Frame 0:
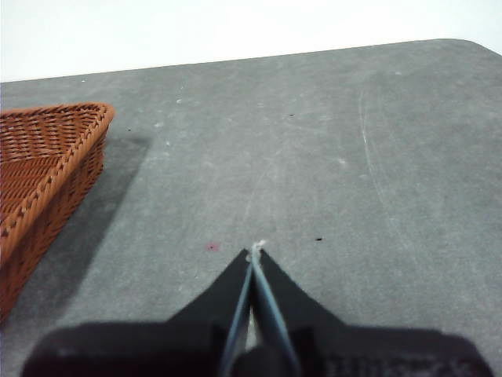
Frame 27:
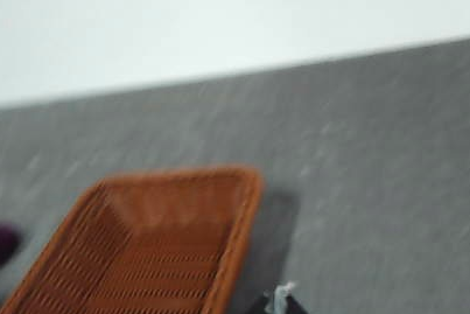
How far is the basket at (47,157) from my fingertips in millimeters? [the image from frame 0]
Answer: Estimated at 383 millimeters.
